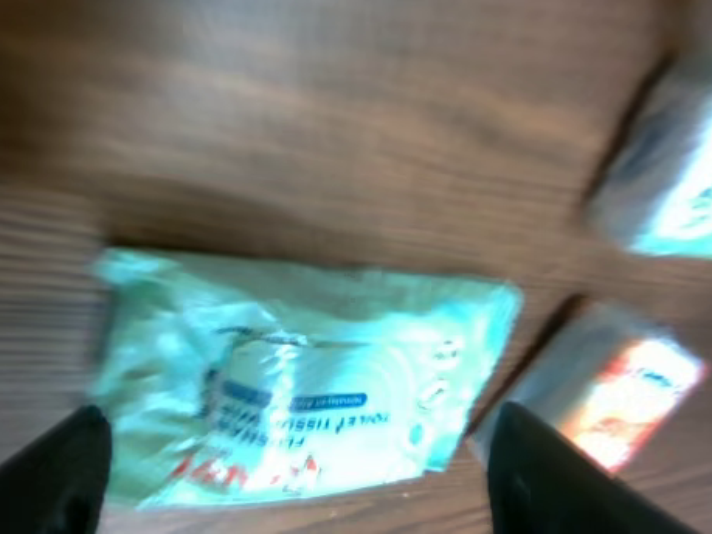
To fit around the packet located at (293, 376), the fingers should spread 71 mm.
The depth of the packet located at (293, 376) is 134 mm.
